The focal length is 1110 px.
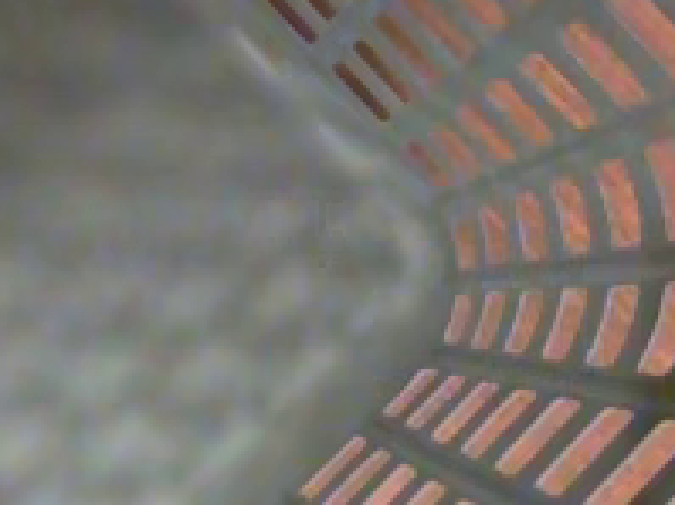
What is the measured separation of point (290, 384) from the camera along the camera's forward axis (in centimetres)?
38.3

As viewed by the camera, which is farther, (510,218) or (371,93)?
(371,93)

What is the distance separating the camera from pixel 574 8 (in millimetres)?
249

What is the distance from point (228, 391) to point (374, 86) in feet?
0.37

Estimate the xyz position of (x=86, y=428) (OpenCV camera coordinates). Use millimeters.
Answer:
(-85, 59, 369)

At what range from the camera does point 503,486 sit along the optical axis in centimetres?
26.8

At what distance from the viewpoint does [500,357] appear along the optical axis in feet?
1.07

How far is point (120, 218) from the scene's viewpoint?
37.7 cm

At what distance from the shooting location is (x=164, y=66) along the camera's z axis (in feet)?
1.26

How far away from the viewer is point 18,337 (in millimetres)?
367

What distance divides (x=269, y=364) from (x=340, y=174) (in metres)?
0.07

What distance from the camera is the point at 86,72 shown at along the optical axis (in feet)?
1.24

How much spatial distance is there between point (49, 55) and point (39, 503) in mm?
154

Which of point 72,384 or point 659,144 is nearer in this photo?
point 659,144

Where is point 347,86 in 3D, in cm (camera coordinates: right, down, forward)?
(0.2, -5.7, 38.0)

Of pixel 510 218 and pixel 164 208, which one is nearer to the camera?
pixel 510 218

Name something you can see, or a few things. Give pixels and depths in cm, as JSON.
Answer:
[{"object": "grey basket", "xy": [598, 45], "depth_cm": 25.3}]

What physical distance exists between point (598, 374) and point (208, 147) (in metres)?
0.17
